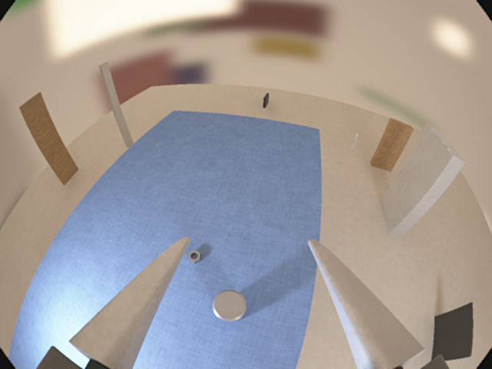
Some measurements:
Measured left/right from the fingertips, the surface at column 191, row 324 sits 0.14 metres to the left.
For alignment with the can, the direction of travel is left.
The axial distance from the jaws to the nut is 0.30 metres.
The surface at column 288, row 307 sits 0.40 metres from the gripper's fingertips.
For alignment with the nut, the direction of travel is left.
